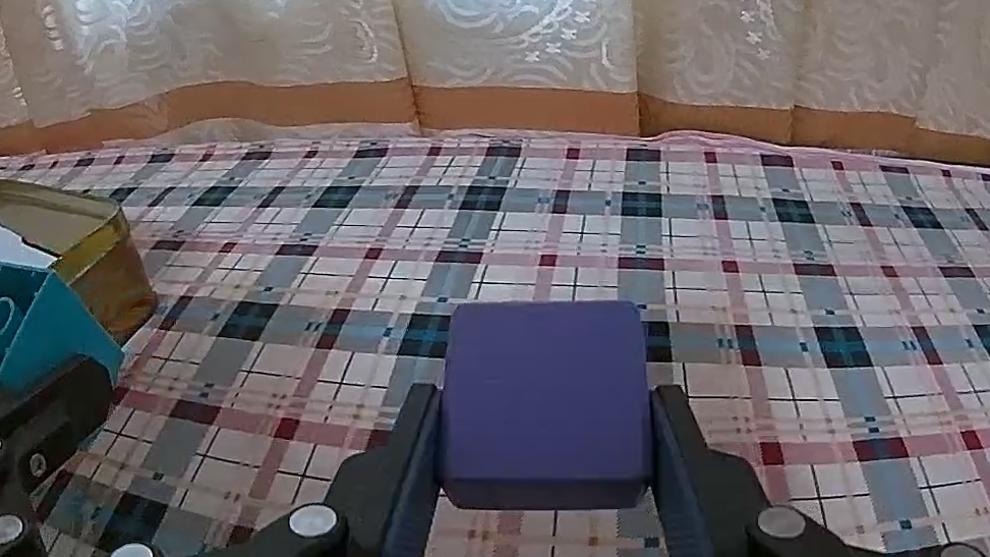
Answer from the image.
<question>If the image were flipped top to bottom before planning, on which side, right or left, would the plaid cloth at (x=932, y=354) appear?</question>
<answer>Right</answer>
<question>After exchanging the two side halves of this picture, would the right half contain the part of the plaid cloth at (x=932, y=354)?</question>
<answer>No</answer>
